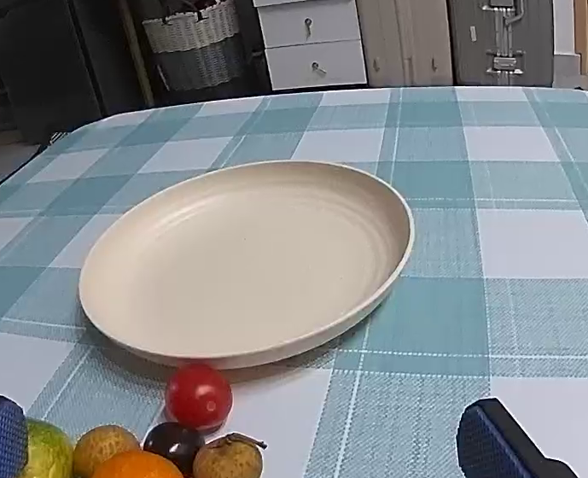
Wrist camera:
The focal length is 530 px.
Operator: How far does the camera sit from point column 556, row 154? Answer in a sentence.
Robot: Seen from the camera, point column 556, row 154 lies at a depth of 41.0cm.
Operator: Point column 124, row 382 — depth? Answer in a sentence.
Robot: Seen from the camera, point column 124, row 382 lies at a depth of 26.4cm.
Operator: How far into the scene is point column 129, row 2, counting from the camera? Answer in a sentence.
Robot: The distance between the lens and point column 129, row 2 is 205.6cm.
